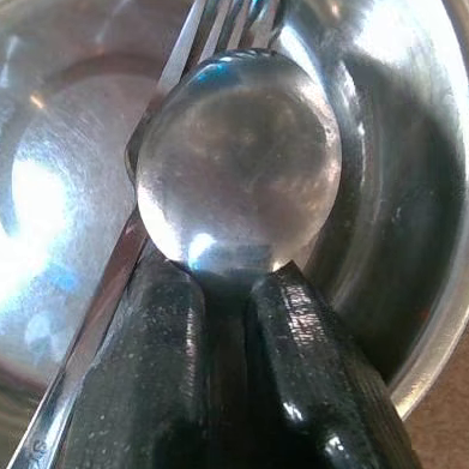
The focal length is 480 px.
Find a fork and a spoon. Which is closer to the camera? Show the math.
Fork: pixel (205, 23), depth ≈ 12.6 cm
Spoon: pixel (234, 167), depth ≈ 7.9 cm
Depths: 7.9 < 12.6
Answer: spoon
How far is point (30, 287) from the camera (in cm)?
12.6
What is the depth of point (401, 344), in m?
0.084
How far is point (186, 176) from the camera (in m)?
0.080
